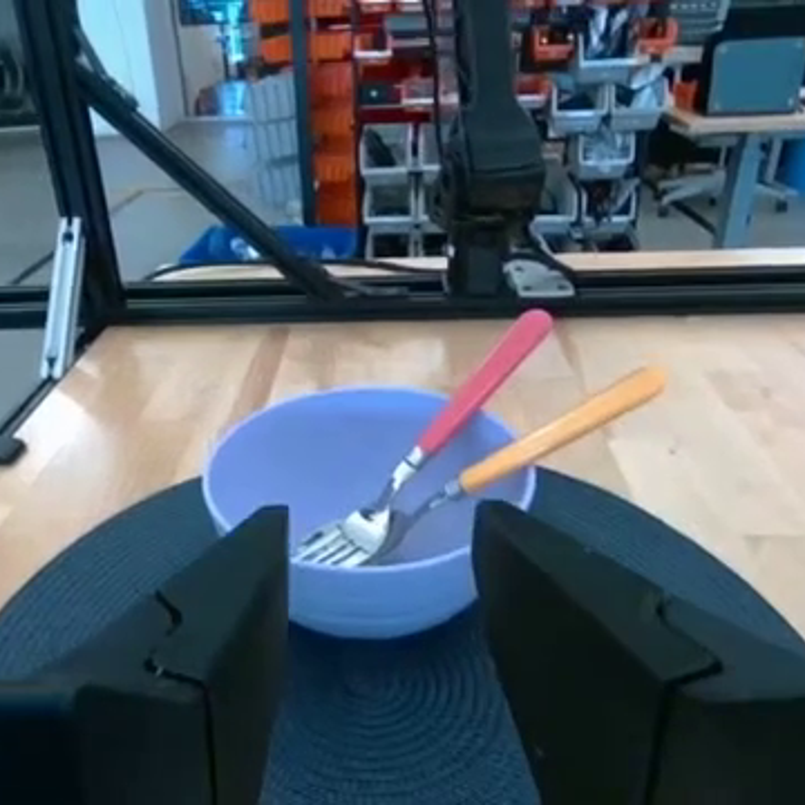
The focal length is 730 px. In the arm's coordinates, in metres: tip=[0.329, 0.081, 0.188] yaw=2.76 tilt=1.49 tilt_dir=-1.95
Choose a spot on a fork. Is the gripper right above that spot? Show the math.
Fork: pixel (363, 526)
Spot straight below the gripper: below the picture
Gap right in the picture ≈ 0.003 m
Gap up in the picture ≈ 0.208 m
Picture right, in the arm's axes = (cos(yaw), sin(yaw)) = (cos(2.76), sin(2.76)) = (-0.928, 0.372)
Picture up, in the arm's axes = (-sin(yaw), cos(yaw)) = (-0.372, -0.928)
Move = gap right × picture right + gap up × picture up = 0.003 × (-0.928, 0.372) + 0.208 × (-0.372, -0.928) = (-0.080, -0.192) m
Target = tip + move = (0.329, 0.081) + (-0.080, -0.192) = (0.249, -0.111) m
Length of the move = √((-0.080)² + (-0.192)²) = 0.208 m
Lined up (within 0.02 m)? 0.208 ≥ 0.02, so no
